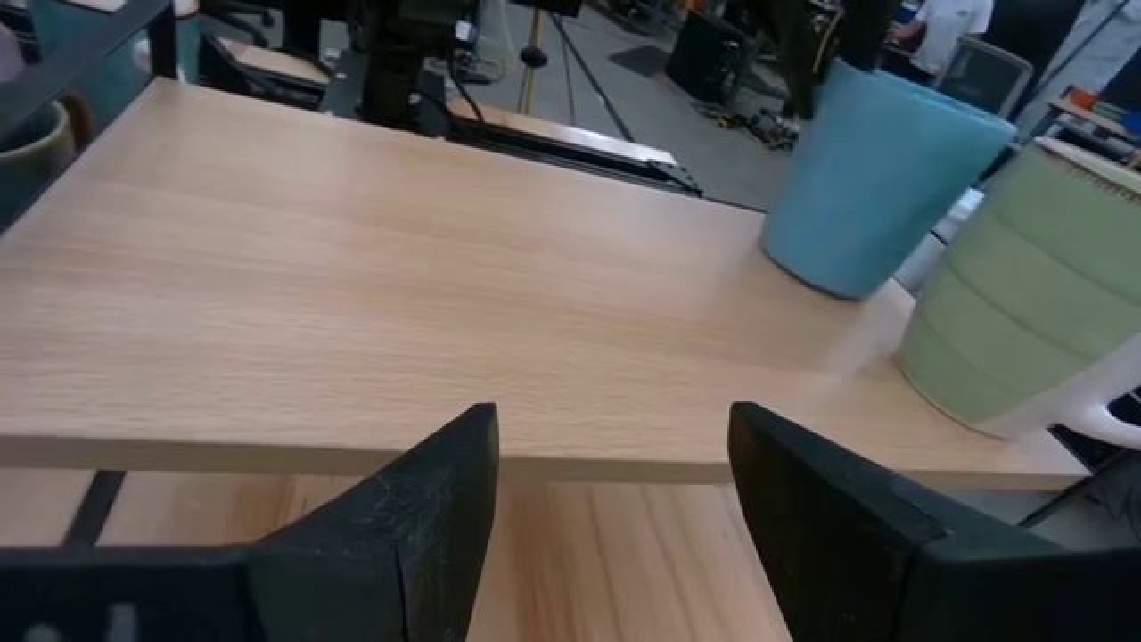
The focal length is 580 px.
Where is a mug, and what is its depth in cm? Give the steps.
Location: (1020, 348)
Edge pixels: (1018, 156), (1018, 434)
Span in pixels = 434 − 156 = 278 px
Actual span ≈ 11.1 cm
Distance from the camera = focal length × actual span ÷ span in pixels = 580 × 11.1 ÷ 278 = 23.2 cm
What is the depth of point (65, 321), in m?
0.142
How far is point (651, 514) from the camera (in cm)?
34.2
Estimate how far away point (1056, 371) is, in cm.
20.9
